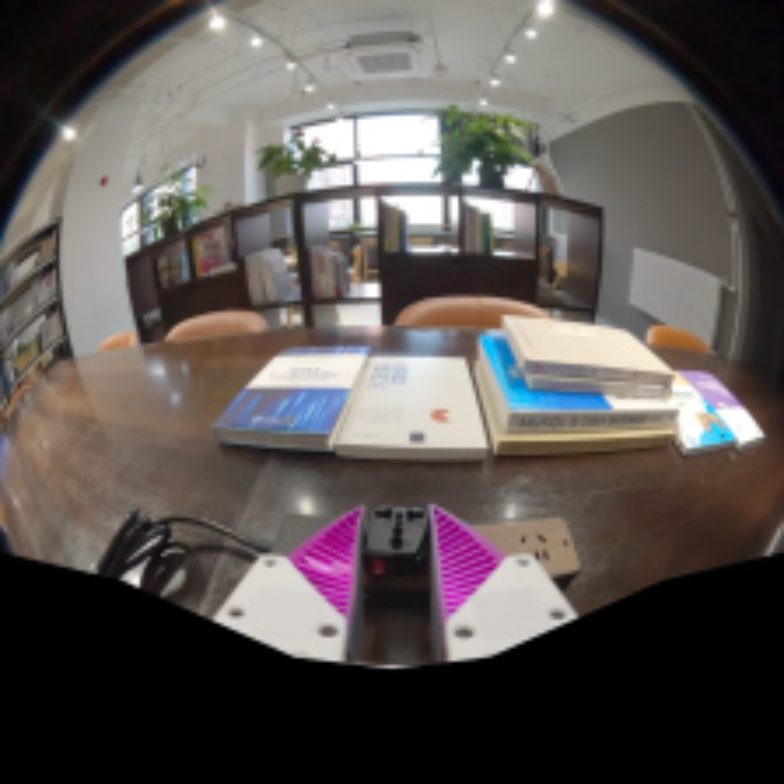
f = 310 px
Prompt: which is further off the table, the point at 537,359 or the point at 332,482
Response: The point at 537,359 is higher.

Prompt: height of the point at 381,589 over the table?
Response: It's 2.9 centimeters up.

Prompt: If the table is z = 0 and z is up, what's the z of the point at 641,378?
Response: It's 7.6 centimeters up.

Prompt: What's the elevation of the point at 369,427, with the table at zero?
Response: It's 1.8 centimeters up.

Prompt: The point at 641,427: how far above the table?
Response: Its height is 2.5 centimeters.

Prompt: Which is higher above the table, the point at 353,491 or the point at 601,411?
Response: It's the point at 601,411.

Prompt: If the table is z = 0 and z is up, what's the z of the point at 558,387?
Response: It's 5.7 centimeters up.

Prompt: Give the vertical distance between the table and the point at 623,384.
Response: Its height is 6.5 centimeters.

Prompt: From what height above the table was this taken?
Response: The camera is at 21.7 centimeters.

